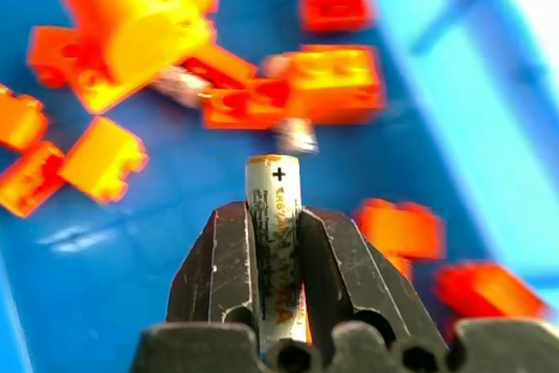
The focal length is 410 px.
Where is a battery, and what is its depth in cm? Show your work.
Location: (187, 88)
Edge pixels: (160, 73), (202, 97)
Span in pixels = √((202 - 160)² + (97 - 73)²) = 48 px
Actual span ≈ 2.1 cm
Depth = focal length · actual span / span in pixels = 410 · 2.1 / 48 = 17.9 cm
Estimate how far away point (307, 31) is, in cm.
20.2
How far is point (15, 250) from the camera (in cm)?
16.4
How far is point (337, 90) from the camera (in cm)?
16.5
